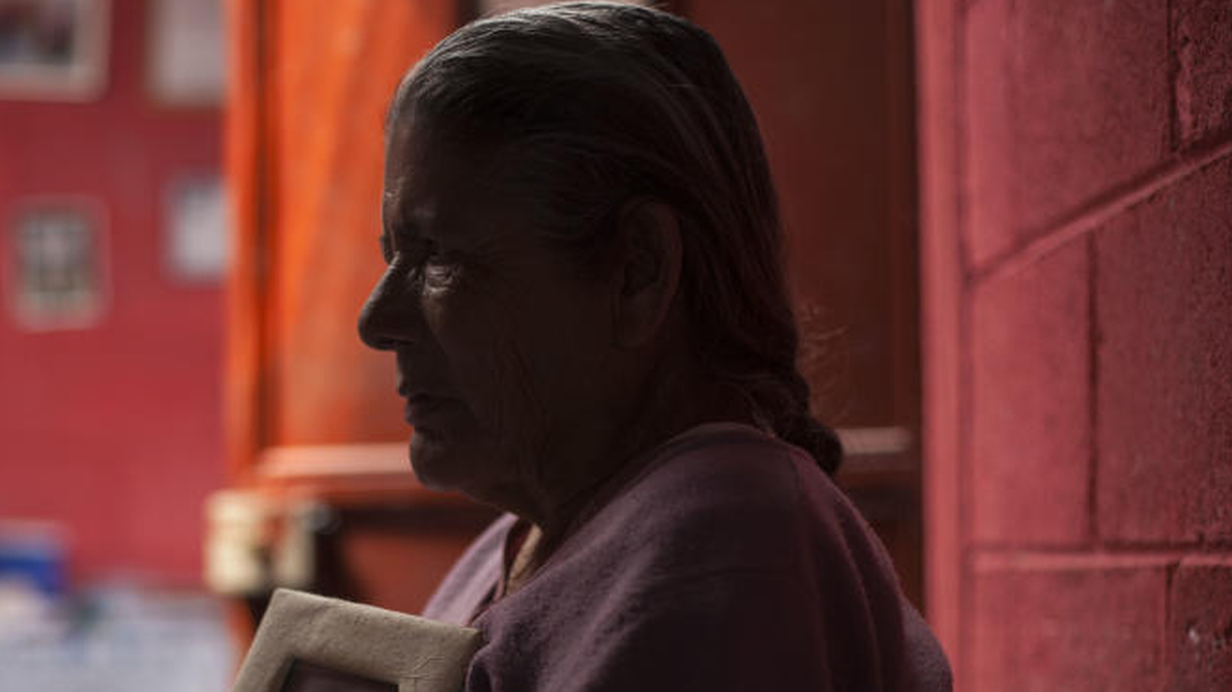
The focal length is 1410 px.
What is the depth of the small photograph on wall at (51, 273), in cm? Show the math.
Opposite edges: (57, 200), (57, 330)
Physical size: about 35.5 cm
Apparent size = 330 - 200 = 130 px
Distance from the camera = focal length * physical size / apparent size = 1410 * 35.5 / 130 = 385.0 cm
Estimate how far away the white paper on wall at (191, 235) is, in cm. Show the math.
Opposite edges: (195, 175), (195, 282)
Physical size: about 29.2 cm
Apparent size = 282 - 175 = 107 px
Distance from the camera = focal length * physical size / apparent size = 1410 * 29.2 / 107 = 384.8 cm
